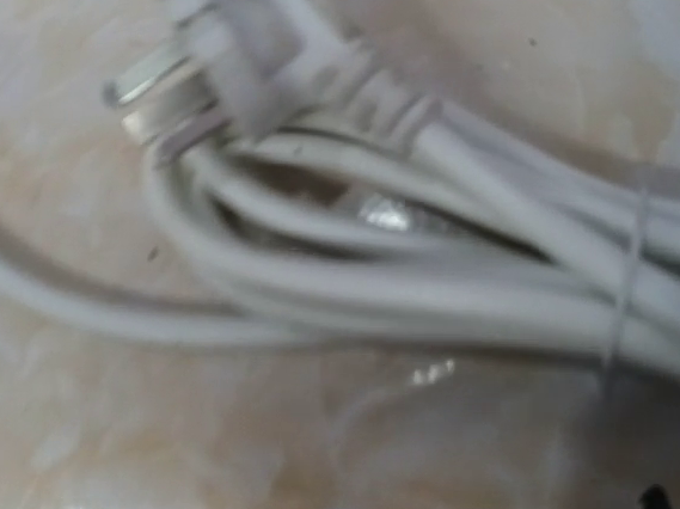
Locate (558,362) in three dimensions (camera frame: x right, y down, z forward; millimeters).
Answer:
(42, 21, 113)

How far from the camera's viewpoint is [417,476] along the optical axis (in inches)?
4.58

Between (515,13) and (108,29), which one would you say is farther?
(108,29)

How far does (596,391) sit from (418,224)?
1.91 inches

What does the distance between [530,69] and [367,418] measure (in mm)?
81

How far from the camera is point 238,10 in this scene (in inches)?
3.91

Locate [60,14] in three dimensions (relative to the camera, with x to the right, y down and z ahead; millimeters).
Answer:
(-83, -71, 164)

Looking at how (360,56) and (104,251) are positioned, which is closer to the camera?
(360,56)

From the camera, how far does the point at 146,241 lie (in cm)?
14.2

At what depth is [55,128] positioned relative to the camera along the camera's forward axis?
0.156 metres

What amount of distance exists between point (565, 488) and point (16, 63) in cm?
18.3

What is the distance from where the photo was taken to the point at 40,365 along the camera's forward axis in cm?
14.6

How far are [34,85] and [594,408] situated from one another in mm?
166

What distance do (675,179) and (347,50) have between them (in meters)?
0.070

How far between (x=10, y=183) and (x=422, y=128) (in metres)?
0.120

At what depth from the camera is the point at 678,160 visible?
11.2 centimetres

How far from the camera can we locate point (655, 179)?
11.3 centimetres

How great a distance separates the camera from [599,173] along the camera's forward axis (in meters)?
0.116

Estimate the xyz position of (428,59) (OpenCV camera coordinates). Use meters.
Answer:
(0.020, -0.043, 0.130)

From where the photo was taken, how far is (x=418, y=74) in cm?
13.0

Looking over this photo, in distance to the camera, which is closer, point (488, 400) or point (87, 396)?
point (488, 400)

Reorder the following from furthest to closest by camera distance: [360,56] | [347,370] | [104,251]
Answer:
[104,251], [347,370], [360,56]

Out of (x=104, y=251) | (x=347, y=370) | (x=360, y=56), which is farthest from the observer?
(x=104, y=251)
